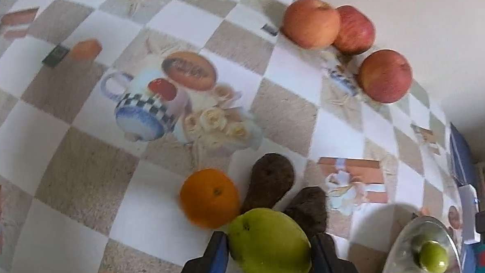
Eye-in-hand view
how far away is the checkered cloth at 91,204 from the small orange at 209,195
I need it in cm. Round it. About 8 centimetres.
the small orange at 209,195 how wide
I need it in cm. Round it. About 4 centimetres.
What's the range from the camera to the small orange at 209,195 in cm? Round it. About 15 centimetres.
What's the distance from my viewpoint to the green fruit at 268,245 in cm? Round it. About 11 centimetres.
